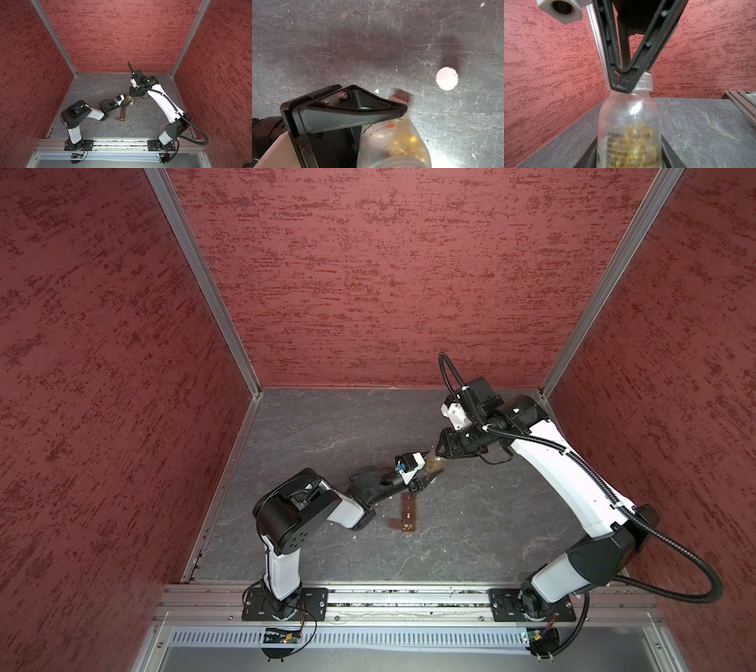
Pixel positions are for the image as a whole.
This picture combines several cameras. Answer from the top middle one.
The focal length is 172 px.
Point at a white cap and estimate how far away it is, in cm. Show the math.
Location: (446, 78)
Endpoints: (435, 78), (458, 78)
Span in the image = 458 - 435 = 23 px
Actual span: about 3.2 cm
Depth = focal length * actual span / span in the image = 172 * 3.2 / 23 = 23.9 cm
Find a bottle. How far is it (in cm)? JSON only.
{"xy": [394, 140], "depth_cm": 10.8}
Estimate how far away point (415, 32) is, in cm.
32.6
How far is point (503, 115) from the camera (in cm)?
29.4
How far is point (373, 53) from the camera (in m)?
0.356
